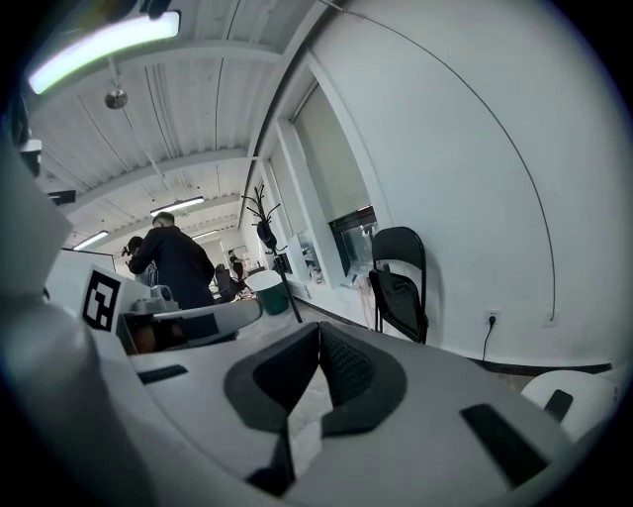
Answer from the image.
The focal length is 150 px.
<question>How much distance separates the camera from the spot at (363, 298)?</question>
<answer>The depth is 124.8 centimeters.</answer>
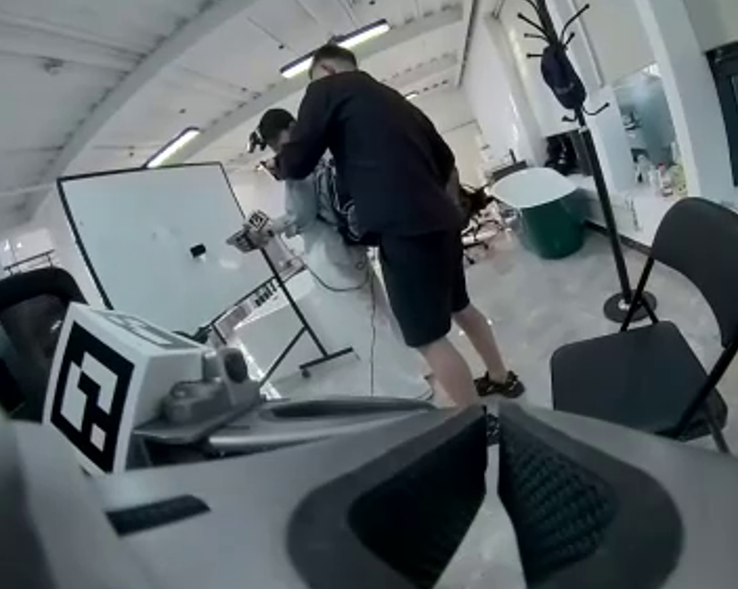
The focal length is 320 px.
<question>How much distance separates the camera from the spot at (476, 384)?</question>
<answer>The depth is 146.1 centimeters.</answer>
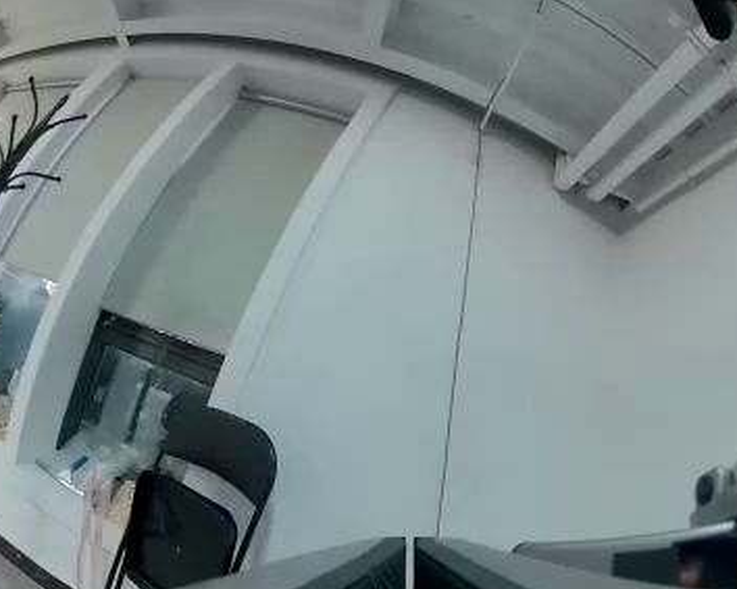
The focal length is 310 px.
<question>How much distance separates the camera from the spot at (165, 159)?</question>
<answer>The depth is 144.1 centimeters.</answer>
